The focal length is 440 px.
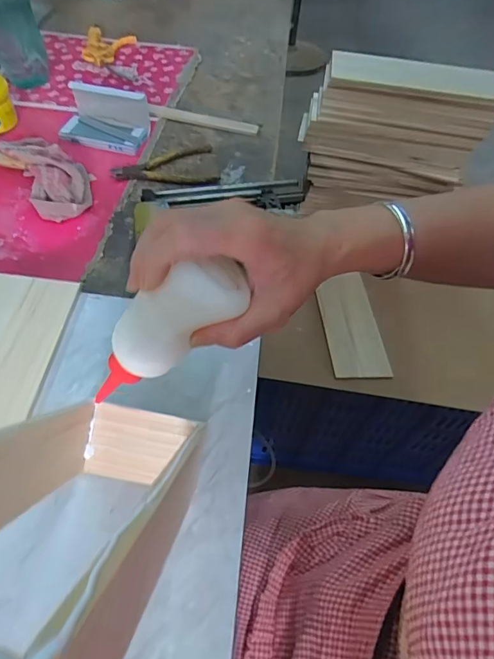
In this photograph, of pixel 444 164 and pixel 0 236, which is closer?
pixel 0 236

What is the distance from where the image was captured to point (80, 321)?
0.451 meters

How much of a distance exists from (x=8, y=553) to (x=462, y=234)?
0.412 metres

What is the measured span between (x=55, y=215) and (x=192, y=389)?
316mm

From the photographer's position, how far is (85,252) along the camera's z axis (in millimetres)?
526

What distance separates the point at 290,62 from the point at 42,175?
2.173 m

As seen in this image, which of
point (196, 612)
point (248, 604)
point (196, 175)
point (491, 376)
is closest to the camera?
point (196, 612)

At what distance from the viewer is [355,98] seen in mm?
735

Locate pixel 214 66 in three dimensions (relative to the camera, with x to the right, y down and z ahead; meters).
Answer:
(-0.064, -0.512, 0.851)

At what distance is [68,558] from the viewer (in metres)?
0.328

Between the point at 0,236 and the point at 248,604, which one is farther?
the point at 0,236

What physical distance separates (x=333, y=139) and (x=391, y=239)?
0.531 meters

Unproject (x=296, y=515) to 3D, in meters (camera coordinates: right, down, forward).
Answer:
(0.047, 0.180, 0.432)

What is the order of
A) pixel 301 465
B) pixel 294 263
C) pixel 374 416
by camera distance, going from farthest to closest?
pixel 301 465 → pixel 374 416 → pixel 294 263

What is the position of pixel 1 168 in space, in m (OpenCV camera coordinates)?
(-0.349, -0.229, 0.607)

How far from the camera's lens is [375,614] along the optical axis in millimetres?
317

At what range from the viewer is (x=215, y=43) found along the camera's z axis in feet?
2.954

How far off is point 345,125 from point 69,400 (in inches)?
25.35

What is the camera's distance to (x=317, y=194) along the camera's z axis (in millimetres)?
871

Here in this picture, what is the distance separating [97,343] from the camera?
1.423 feet

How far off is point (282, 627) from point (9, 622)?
21.4cm

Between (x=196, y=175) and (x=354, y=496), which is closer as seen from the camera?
(x=354, y=496)

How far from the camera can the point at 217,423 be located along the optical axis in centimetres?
39.9
